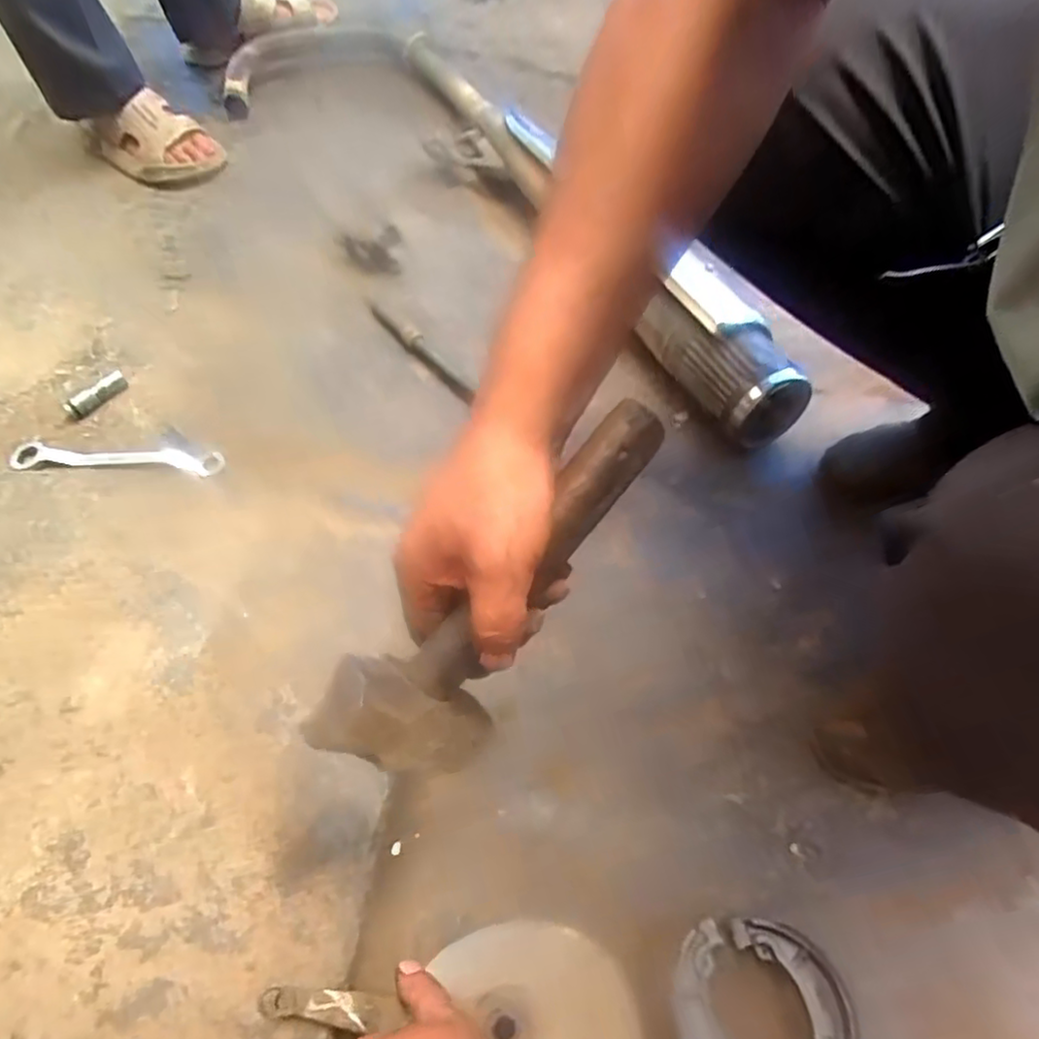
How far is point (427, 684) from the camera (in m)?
0.333
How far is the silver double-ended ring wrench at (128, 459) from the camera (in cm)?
74.2
